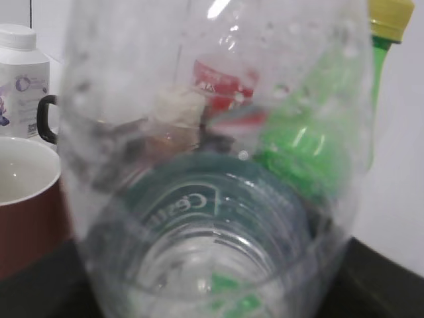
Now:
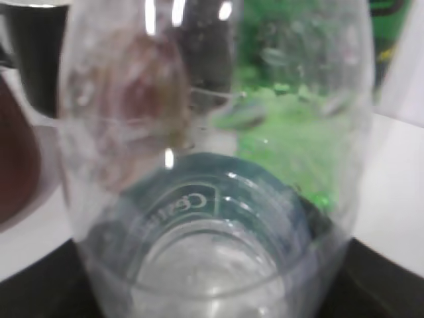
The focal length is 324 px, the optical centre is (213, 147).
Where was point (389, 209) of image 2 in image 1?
out of view
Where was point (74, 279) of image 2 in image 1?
on the gripper
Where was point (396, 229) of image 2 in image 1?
out of view
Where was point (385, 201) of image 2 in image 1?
out of view
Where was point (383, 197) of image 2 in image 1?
out of view
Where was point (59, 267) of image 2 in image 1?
on the gripper
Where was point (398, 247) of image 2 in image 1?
out of view
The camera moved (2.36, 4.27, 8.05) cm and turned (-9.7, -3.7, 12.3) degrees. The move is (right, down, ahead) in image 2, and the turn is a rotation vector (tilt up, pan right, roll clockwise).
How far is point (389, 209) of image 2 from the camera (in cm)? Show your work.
Same point in image 1: out of view, so can't triangulate
Estimated depth: about 18.2 cm
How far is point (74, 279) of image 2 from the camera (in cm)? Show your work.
Same point in image 1: it moves with the camera, so can't triangulate
Estimated depth: about 6.7 cm
